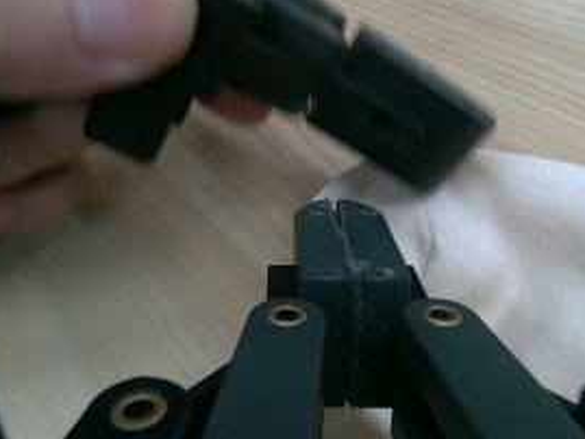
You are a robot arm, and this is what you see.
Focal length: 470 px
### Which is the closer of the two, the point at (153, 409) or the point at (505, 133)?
The point at (153, 409).

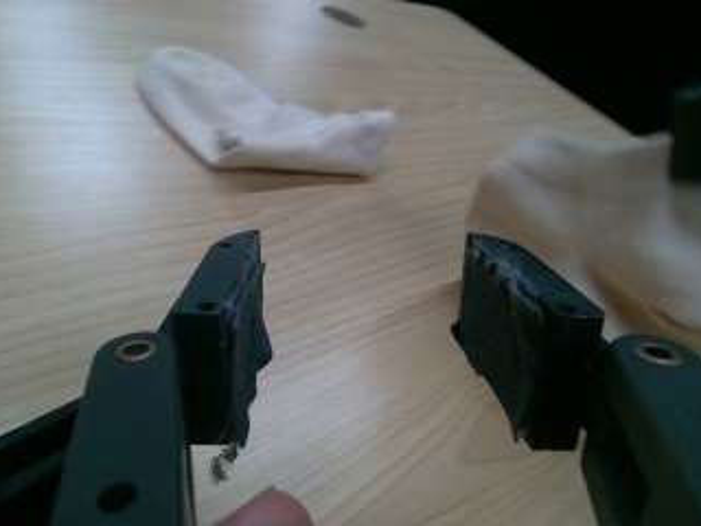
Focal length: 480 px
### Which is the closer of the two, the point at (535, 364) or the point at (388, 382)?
The point at (535, 364).

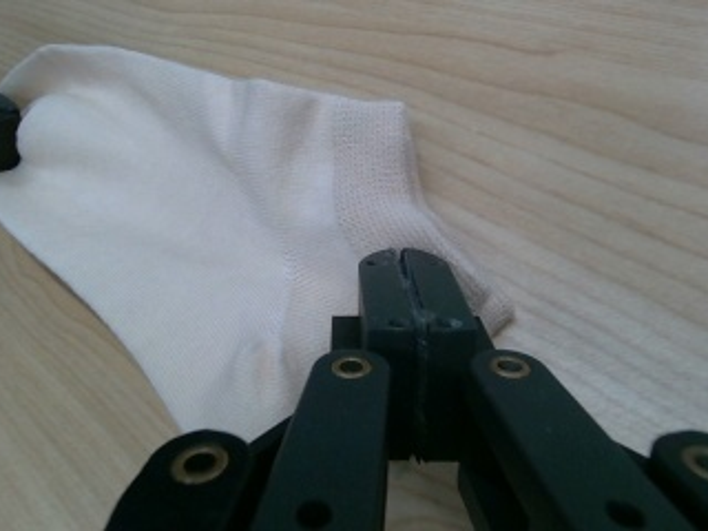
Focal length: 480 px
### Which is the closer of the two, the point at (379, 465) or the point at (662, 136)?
The point at (379, 465).

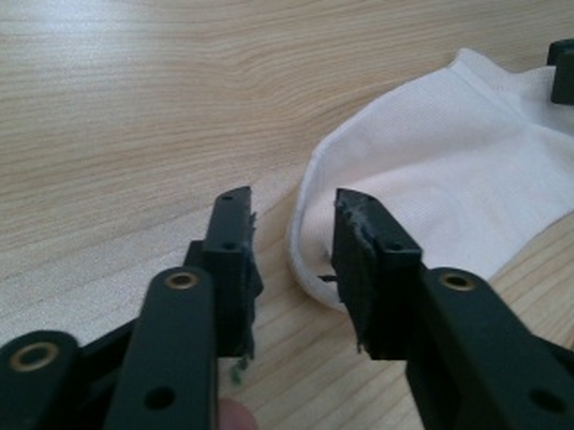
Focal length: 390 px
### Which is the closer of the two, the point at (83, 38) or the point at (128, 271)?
The point at (128, 271).

